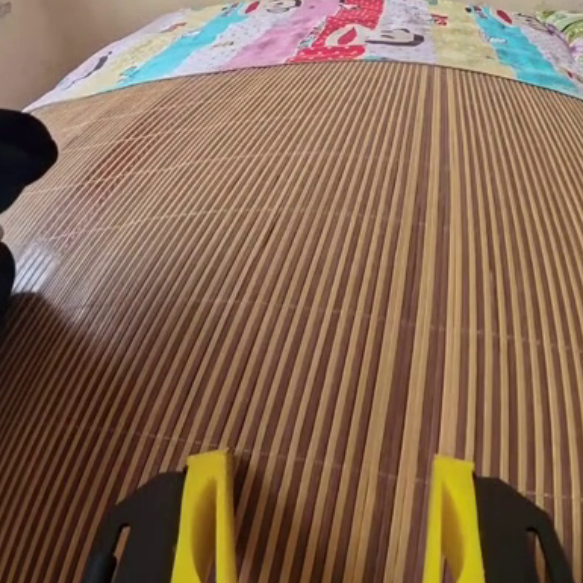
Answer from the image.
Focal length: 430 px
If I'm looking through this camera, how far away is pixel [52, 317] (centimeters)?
roughly 24.7 centimeters
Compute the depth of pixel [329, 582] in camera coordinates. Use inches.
roughly 4.7 inches
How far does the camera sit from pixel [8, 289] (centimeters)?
roughly 26.4 centimeters
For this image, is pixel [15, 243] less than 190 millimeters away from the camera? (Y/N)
N
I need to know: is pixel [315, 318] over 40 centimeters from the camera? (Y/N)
N
